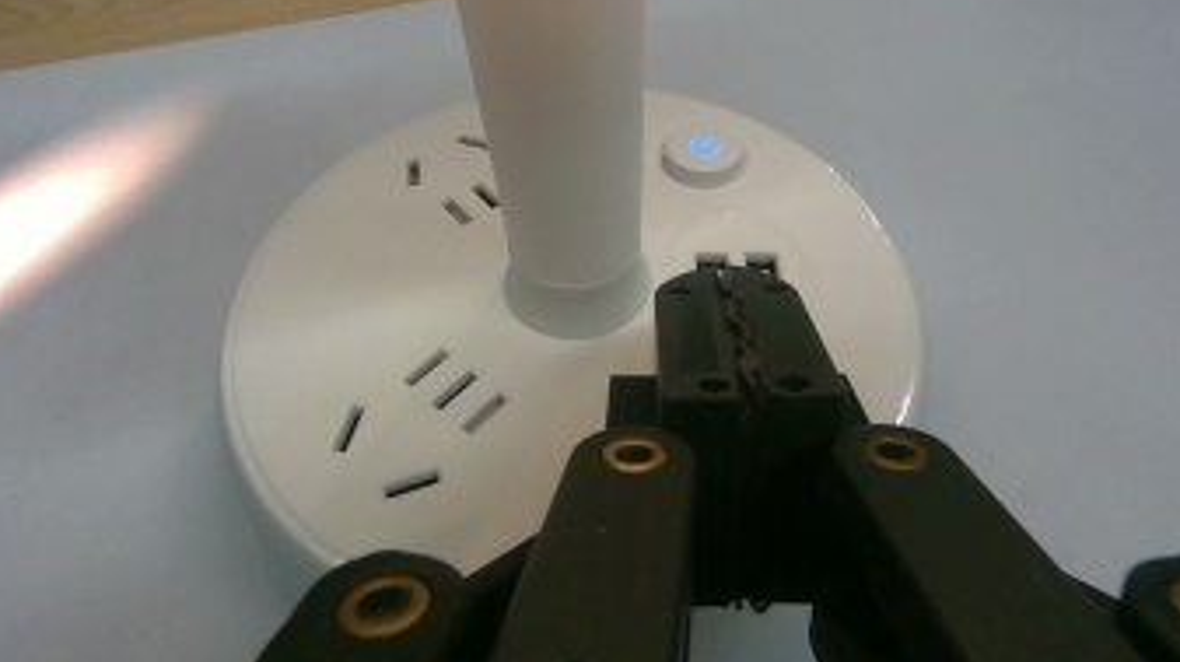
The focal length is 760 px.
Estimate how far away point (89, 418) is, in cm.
14.5
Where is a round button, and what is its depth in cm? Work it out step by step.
Pixel: (702, 148)
Edge pixels: (663, 157), (744, 157)
Size in pixels = 744 - 663 = 81 px
Real size: about 1.6 cm
Distance = focal length * real size / size in pixels = 760 * 1.6 / 81 = 15.0 cm
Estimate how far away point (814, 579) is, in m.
0.080
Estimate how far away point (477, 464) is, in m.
0.108
